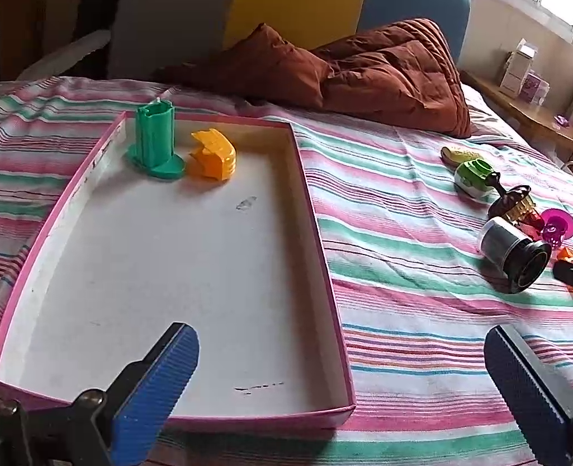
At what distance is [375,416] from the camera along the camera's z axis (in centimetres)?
16.7

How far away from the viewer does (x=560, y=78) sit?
46.67 inches

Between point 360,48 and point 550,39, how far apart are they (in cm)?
129.0

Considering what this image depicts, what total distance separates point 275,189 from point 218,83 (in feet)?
0.804

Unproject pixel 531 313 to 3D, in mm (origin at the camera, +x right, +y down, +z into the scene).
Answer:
(219, 76, 249)

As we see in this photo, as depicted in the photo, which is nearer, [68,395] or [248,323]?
[68,395]

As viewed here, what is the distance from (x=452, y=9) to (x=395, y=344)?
111.6 cm

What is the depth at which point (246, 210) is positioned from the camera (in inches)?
11.11

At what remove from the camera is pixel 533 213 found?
14.37 inches

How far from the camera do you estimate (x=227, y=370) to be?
0.177 m

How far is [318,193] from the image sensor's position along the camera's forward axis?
1.033ft

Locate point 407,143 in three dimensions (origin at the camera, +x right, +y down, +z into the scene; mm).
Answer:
(176, -132, 471)

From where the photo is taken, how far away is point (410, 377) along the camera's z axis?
18.9cm

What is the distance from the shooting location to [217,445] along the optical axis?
0.475ft

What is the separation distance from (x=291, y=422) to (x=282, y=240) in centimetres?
14.6

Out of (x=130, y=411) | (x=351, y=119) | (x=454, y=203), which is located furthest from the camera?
(x=351, y=119)

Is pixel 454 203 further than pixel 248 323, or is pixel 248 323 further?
pixel 454 203

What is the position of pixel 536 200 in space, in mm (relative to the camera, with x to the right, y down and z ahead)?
(394, -51, 441)

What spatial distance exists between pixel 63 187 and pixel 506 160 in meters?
0.668

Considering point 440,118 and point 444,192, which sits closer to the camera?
point 444,192

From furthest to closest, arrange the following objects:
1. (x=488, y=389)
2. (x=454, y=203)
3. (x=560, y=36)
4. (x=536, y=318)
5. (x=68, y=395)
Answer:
(x=560, y=36) > (x=454, y=203) > (x=536, y=318) > (x=488, y=389) > (x=68, y=395)

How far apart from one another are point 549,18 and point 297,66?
1.592 meters

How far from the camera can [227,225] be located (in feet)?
0.868
